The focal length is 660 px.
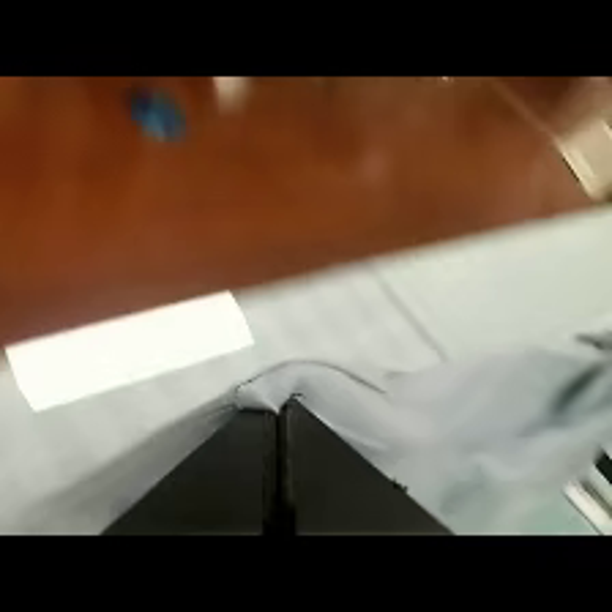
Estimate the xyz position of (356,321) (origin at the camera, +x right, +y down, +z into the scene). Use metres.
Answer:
(0.112, 0.007, 1.021)

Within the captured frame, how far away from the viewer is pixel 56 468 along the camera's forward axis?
674mm

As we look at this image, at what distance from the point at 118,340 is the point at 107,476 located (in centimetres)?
18.1

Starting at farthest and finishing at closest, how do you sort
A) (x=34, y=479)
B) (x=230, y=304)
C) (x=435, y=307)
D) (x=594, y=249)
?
1. (x=594, y=249)
2. (x=435, y=307)
3. (x=230, y=304)
4. (x=34, y=479)

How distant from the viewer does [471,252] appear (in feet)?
4.297

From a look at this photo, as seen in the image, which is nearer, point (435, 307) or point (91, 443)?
point (91, 443)

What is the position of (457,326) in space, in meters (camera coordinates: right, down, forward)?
(0.296, 0.017, 1.125)

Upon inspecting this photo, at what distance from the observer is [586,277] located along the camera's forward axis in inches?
57.34

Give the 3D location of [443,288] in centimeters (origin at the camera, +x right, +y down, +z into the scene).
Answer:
(28.7, -5.1, 118.4)

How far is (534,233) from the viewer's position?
1493 mm

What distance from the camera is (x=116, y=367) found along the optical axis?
78.0 centimetres

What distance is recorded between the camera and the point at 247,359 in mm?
874

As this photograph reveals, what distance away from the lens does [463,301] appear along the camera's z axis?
1.182 metres

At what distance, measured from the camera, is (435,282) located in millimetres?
1185

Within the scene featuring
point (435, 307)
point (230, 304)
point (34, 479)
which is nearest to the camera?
point (34, 479)

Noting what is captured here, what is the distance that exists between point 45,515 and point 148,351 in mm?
239

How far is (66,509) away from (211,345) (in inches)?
11.28

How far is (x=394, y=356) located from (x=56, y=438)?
0.518 meters

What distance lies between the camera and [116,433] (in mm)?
727

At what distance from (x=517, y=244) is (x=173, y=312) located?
0.865m

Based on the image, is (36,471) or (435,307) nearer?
(36,471)

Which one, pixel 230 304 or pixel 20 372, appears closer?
pixel 20 372
